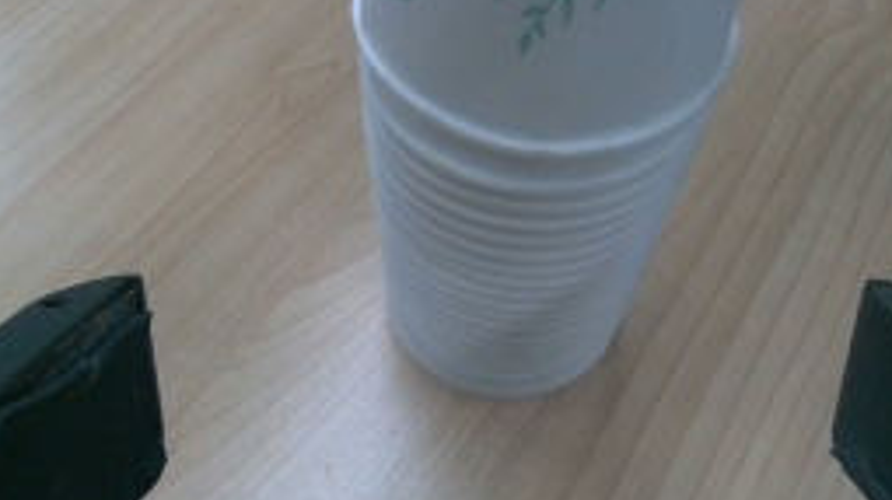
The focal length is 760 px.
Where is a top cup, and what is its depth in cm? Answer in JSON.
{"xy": [547, 5], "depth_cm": 10.9}
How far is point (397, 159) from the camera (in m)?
0.15
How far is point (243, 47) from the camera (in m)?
0.29
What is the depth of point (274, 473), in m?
0.21
